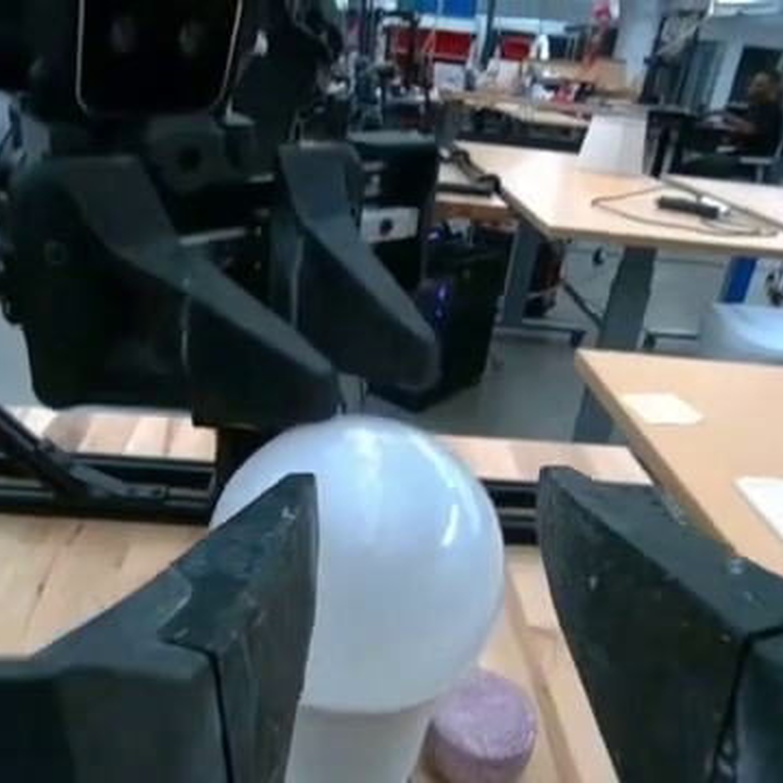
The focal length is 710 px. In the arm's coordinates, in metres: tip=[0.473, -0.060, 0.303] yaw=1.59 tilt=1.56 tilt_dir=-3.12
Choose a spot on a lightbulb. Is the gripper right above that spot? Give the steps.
Lightbulb: at (377, 542)
Going straight down, the gripper lands at: (407, 667)
Offset right in the image ~ -0.008 m
Offset up in the image ~ 0.010 m
Image right, in the arm's axes = (cos(yaw), sin(yaw)) = (cos(1.59), sin(1.59)) = (-0.019, 1.000)
Image up, in the arm's axes = (-sin(yaw), cos(yaw)) = (-1.000, -0.019)
Move = offset right * image right + offset up * image up = -0.008 * (-0.019, 1.000) + 0.010 * (-1.000, -0.019) = (-0.010, -0.008) m
Goal = tip + move = (0.473, -0.060) + (-0.010, -0.008) = (0.463, -0.068) m
Length of the move = sqrt((-0.010)**2 + (-0.008)**2) = 0.013 m
Lined up (within 0.02 m)? 0.013 < 0.02, so yes
